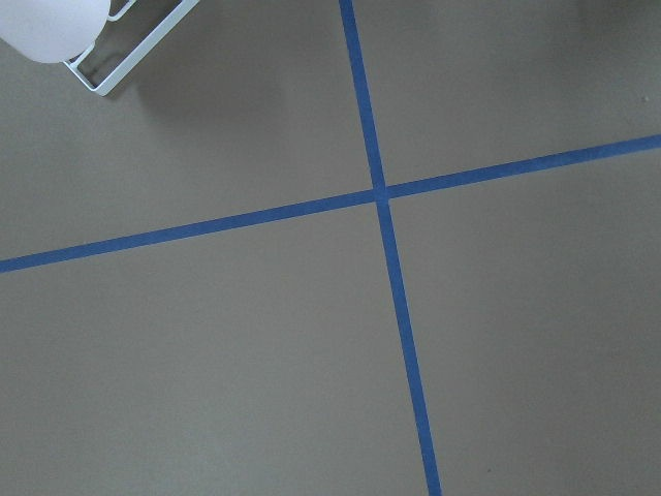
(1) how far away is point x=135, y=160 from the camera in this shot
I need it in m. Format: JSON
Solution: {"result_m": 0.39}
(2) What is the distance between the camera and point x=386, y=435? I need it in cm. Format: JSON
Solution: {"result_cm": 38}
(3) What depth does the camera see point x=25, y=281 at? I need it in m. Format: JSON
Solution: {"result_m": 0.40}
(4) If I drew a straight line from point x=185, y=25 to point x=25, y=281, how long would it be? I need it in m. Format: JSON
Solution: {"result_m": 0.25}
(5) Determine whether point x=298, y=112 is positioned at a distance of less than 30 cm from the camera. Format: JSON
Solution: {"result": false}
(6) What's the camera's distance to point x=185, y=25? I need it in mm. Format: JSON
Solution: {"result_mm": 379}
